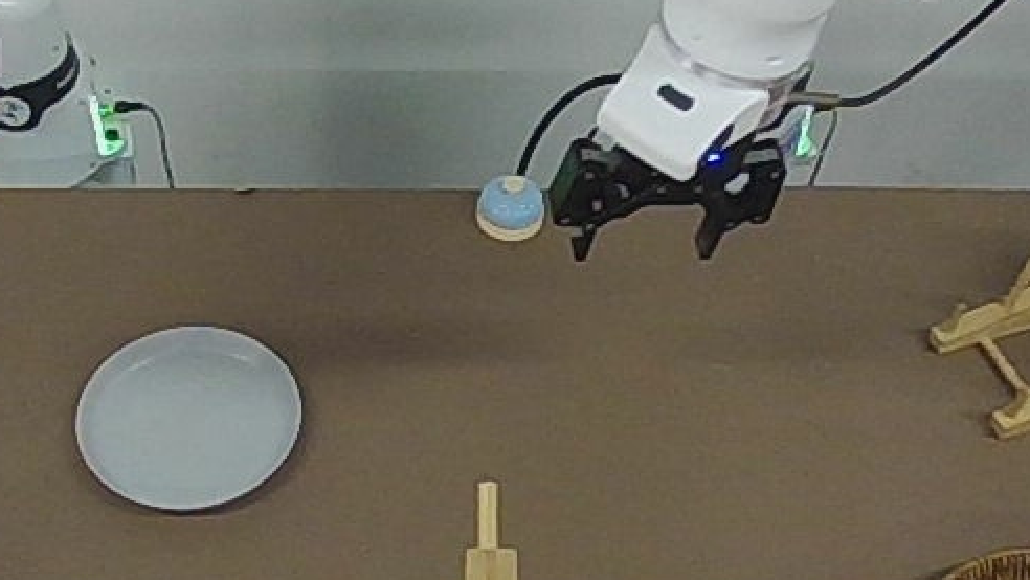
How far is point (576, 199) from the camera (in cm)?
84.5
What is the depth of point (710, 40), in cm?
70.2
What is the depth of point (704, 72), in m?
0.717
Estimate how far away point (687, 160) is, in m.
0.715
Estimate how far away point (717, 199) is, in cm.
85.2
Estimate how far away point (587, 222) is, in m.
0.867
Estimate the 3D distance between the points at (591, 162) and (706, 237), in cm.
13.1
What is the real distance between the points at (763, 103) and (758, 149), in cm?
12.0
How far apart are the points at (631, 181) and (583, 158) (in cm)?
3.7
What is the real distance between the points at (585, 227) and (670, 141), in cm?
15.8
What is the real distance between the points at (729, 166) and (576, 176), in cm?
9.6
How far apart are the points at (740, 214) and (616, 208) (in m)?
0.098
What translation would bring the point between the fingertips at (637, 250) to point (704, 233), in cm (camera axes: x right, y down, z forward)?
4.6, -1.1, -0.9
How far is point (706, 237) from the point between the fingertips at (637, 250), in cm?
4.9
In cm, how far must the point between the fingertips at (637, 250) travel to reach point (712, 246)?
5.3
